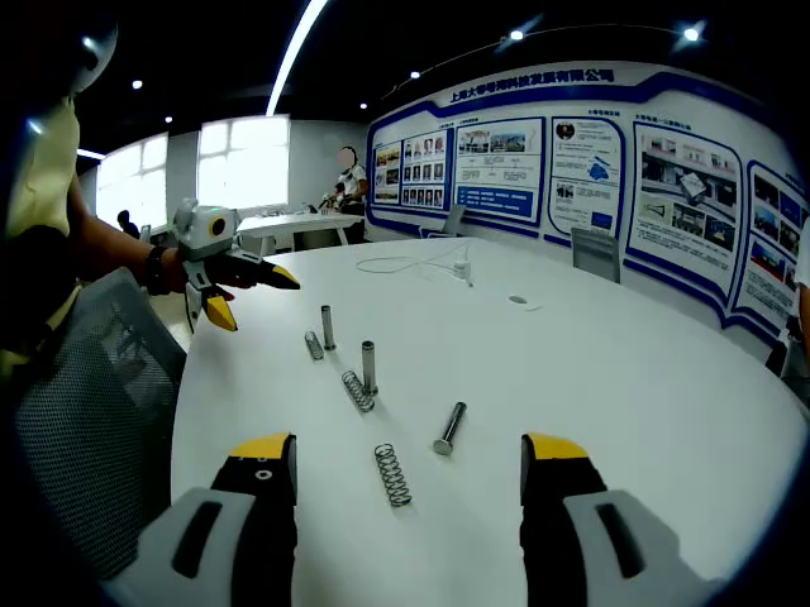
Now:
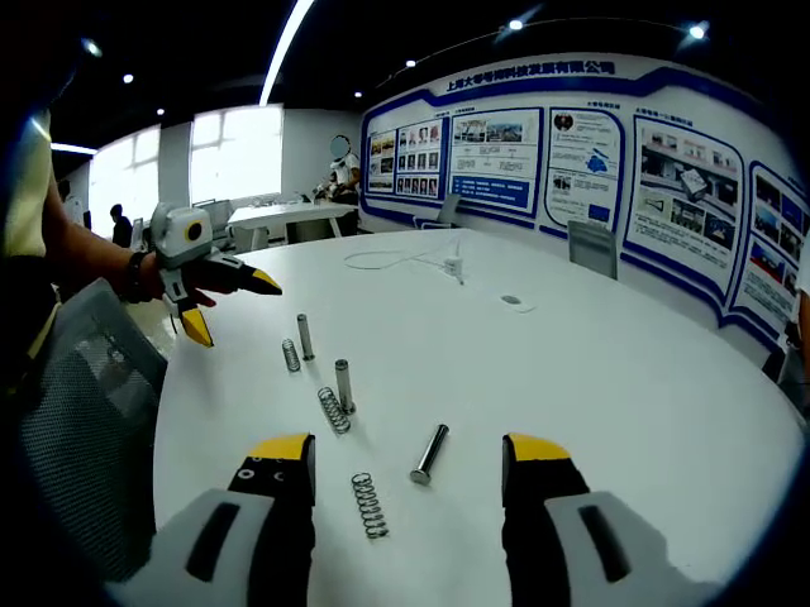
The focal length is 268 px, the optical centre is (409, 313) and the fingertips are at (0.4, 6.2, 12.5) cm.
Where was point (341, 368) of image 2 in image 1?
[367, 348]
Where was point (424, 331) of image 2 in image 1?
[437, 326]
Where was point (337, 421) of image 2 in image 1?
[361, 401]
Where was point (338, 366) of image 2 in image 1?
[365, 346]
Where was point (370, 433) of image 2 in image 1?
[391, 412]
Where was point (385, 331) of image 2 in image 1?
[401, 326]
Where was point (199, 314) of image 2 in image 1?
[223, 300]
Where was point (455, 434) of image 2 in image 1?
[470, 415]
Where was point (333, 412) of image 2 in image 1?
[357, 394]
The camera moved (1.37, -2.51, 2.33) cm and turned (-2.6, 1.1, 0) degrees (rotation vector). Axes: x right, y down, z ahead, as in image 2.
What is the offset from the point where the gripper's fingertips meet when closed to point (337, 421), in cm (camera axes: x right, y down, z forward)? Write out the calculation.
Match in image 1: (361, 401)
Lens distortion: too large to triangulate
Depth ≈ 22.0 cm
Right of the camera ≈ -6.5 cm
Down from the camera ≈ 9.7 cm
From the fingertips = (right, down, depth) - fingertips = (-6.5, 9.7, 22.0) - (0.4, 6.2, 12.5) = (-6.9, 3.5, 9.5) cm
Between the fingers? no
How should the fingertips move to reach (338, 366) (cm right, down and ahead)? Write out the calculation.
Match in image 1: (365, 346)
Lens distortion: small
Without the rotation = (365, 346) rotated by (2.6, -1.1, 0) degrees = (360, 334)
Shift in y = 334 - 366 = -32 px
Pixels from centre = 334 - 313 = 21 px
Depth = (focal length · move down - pixels from centre · move ahead) / shift = (268 · (-2.51) - 21 · 2.33) / (-32) = (-672.68 - 48.93) / (-32) = -721.61 / (-32) = 22.6 cm
Right of the camera ≈ -6.2 cm
Down from the camera ≈ 4.6 cm
From the fingertips = (right, down, depth) - fingertips = (-6.2, 4.6, 22.6) - (0.4, 6.2, 12.5) = (-6.6, -1.6, 10.1) cm
Between the fingers? no
